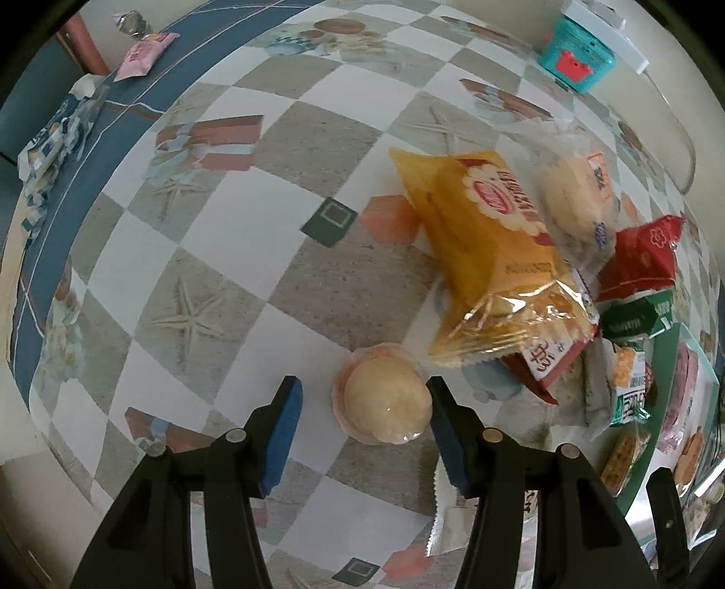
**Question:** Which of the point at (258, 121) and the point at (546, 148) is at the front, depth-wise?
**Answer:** The point at (546, 148).

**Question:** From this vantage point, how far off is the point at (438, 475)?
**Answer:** 12 cm.

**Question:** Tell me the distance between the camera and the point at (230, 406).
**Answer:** 12 cm.

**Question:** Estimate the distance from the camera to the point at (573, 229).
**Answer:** 13 cm.

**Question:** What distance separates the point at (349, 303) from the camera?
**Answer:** 13 cm.

